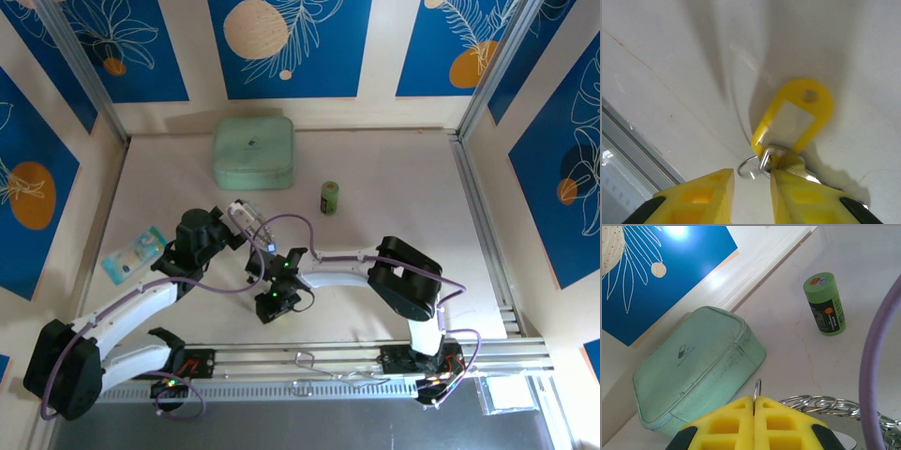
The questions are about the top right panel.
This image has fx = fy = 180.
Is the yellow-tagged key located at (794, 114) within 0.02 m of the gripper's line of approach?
No.
